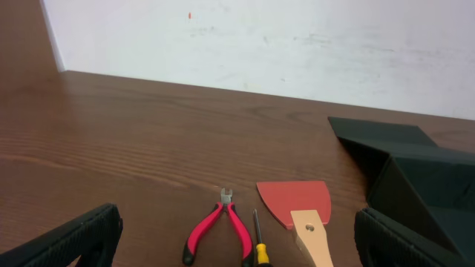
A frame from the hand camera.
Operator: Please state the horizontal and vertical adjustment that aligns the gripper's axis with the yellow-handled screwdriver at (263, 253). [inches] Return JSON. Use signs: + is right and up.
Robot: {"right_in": 1.0, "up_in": -5.7}
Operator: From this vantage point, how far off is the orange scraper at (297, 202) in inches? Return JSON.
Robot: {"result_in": 12.0}
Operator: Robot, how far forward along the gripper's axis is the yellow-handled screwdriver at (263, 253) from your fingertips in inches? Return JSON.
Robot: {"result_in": 3.8}
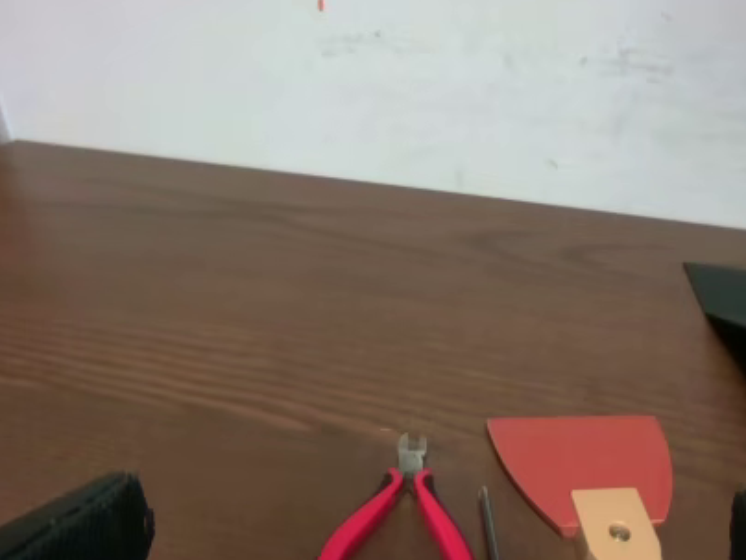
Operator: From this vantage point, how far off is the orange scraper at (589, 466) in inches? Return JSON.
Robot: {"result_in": 12.1}
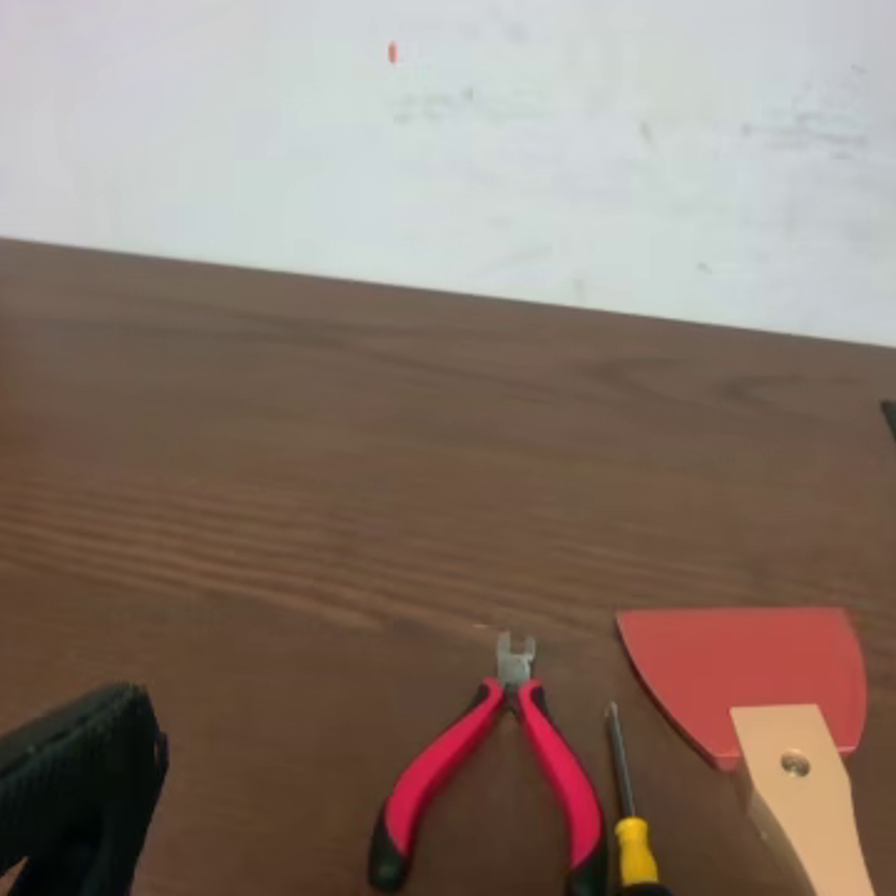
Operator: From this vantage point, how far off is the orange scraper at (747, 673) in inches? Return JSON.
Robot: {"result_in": 12.2}
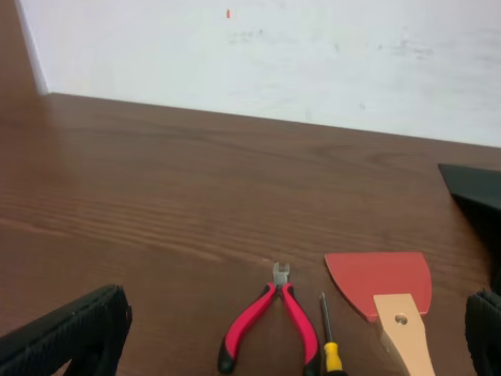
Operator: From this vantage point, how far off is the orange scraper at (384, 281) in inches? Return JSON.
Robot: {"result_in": 12.1}
